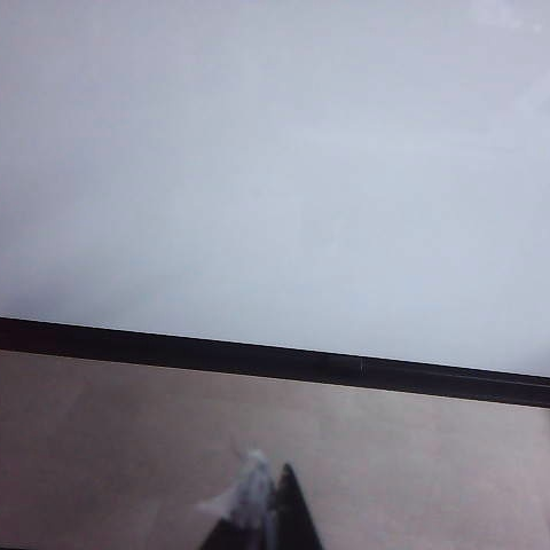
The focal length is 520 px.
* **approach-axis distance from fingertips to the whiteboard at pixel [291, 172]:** 32.0 cm
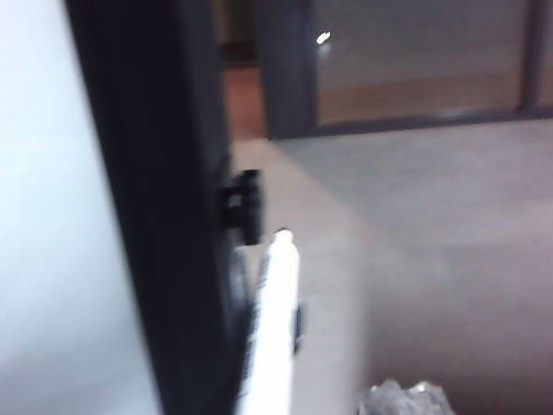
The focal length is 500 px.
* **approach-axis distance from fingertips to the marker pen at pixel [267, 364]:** 5.3 cm
